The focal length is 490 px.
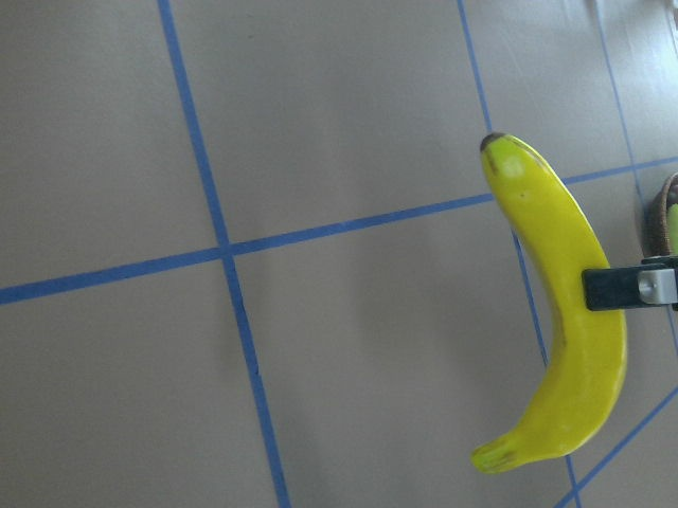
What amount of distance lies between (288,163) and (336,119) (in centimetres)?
7.8

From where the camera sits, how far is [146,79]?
380 mm

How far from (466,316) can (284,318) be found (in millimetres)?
237

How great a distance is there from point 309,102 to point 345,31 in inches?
4.00

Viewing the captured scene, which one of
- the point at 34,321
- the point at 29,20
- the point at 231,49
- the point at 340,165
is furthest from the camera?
the point at 340,165

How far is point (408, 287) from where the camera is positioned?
513mm

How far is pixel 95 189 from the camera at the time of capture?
0.348 meters

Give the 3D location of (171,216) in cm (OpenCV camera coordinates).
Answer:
(-12.9, -3.0, 37.7)

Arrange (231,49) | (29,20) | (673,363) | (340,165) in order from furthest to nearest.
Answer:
1. (673,363)
2. (340,165)
3. (231,49)
4. (29,20)

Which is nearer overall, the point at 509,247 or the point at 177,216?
the point at 177,216

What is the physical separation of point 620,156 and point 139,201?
809 mm

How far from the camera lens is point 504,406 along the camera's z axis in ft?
1.891

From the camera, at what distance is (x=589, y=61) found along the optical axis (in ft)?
2.713

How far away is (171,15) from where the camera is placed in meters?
0.399

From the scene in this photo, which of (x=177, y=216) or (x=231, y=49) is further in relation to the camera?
(x=231, y=49)

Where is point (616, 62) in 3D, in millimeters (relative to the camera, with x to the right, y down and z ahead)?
(504, -352, 891)

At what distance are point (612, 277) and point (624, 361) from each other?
1.88 inches

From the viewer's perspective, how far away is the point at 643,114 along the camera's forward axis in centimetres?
92.9

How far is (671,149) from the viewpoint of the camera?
988 mm

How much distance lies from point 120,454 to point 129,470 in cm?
1.3

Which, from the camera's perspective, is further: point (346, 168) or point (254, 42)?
point (346, 168)

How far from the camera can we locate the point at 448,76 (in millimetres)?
600

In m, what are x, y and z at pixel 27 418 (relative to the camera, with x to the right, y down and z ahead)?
(-0.195, 0.102, 0.306)
